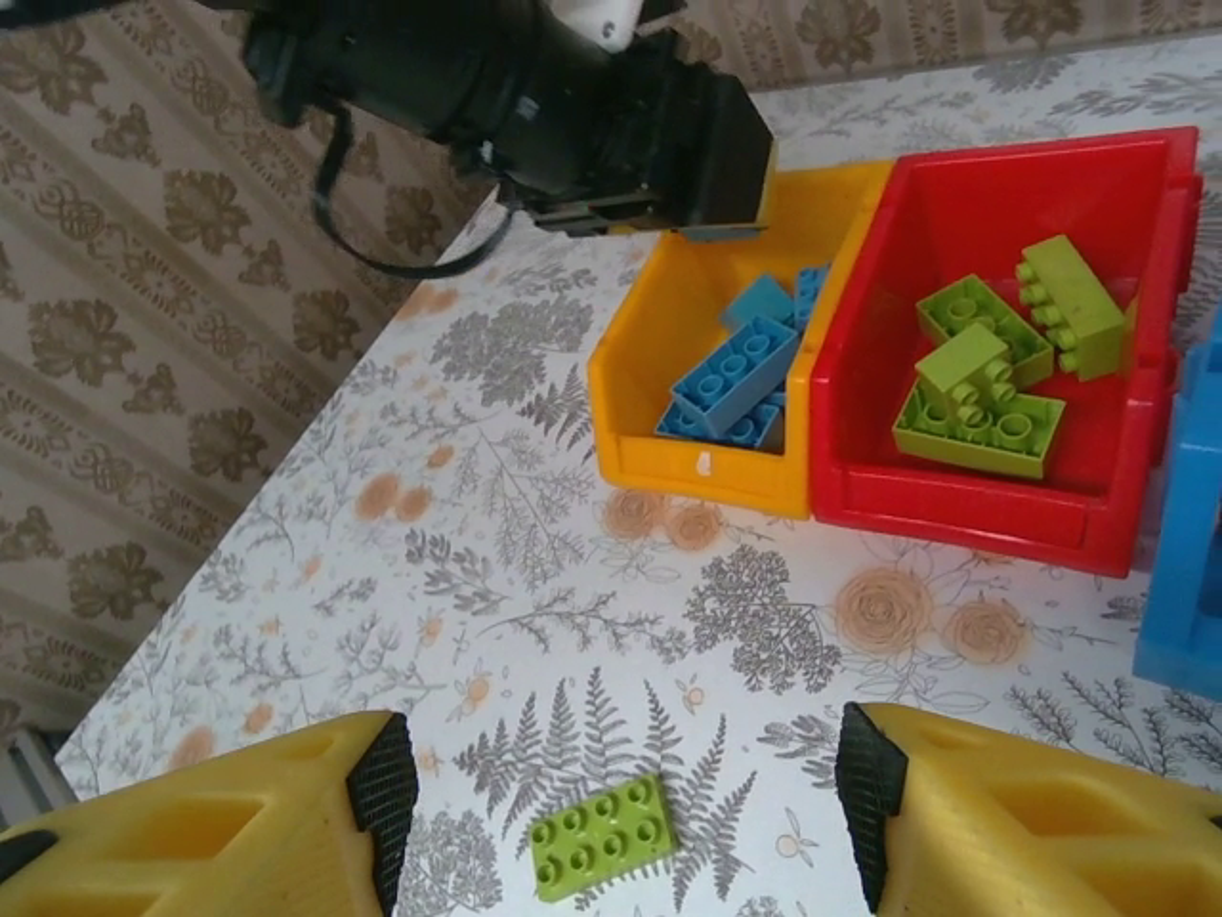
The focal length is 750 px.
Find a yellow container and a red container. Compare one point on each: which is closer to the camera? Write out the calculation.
Yellow container: pixel (663, 329), depth ≈ 41.9 cm
Red container: pixel (961, 211), depth ≈ 36.3 cm
Comparison: 36.3 < 41.9
Closer to the camera: red container
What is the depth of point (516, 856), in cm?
33.6
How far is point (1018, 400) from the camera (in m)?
0.321
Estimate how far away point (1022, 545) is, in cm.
28.2
